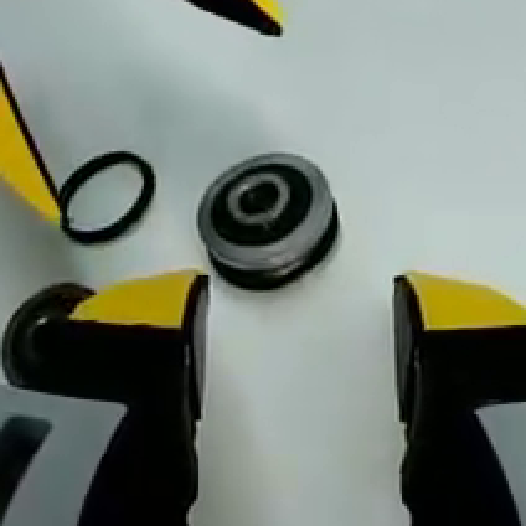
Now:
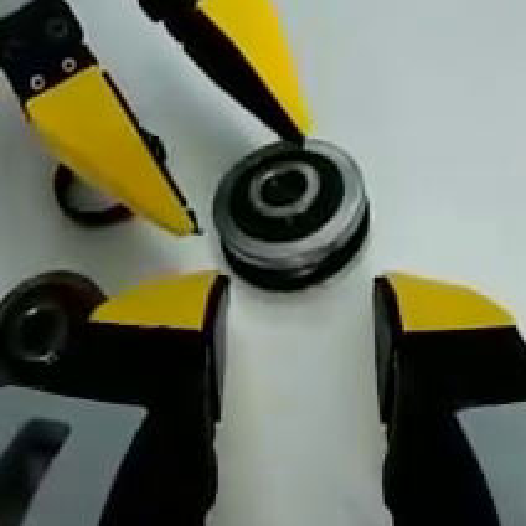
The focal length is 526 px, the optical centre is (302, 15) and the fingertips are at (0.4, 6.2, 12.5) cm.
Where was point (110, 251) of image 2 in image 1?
[106, 264]
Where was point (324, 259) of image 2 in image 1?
[299, 259]
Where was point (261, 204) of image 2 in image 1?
[239, 213]
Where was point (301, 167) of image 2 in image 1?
[273, 178]
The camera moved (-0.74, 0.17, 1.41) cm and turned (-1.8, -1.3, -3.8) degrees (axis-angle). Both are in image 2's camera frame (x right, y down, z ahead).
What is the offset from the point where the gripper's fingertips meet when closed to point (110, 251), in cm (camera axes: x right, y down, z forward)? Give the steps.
Same point in image 1: (106, 264)
Lens distortion: too large to triangulate
Estimated depth: about 14.7 cm
Right of the camera: about -6.1 cm
Down from the camera: about 7.5 cm
Offset = (right, down, depth) - fingertips = (-6.1, 7.5, 14.7) - (0.4, 6.2, 12.5) = (-6.5, 1.3, 2.2) cm
If I closed now, would that point be between the fingertips? no
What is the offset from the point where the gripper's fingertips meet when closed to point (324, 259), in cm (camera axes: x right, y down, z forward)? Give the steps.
Same point in image 1: (299, 259)
Lens distortion: too large to triangulate
Estimated depth: about 12.2 cm
Right of the camera: about 0.6 cm
Down from the camera: about 6.1 cm
Offset = (right, down, depth) - fingertips = (0.6, 6.1, 12.2) - (0.4, 6.2, 12.5) = (0.2, -0.1, -0.3) cm
If I closed now, would that point be between the fingertips? yes
